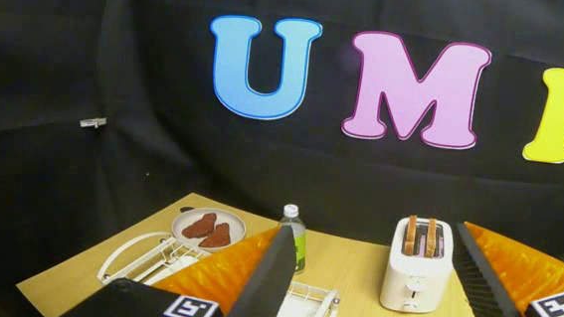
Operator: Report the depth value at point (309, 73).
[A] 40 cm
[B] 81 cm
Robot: [B] 81 cm
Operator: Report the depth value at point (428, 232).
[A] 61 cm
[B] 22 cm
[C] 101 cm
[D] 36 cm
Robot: [A] 61 cm
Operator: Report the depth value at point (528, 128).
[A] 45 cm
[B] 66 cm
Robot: [B] 66 cm
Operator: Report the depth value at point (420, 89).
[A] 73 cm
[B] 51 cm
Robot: [A] 73 cm
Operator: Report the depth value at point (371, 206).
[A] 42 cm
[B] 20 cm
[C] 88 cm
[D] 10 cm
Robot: [C] 88 cm
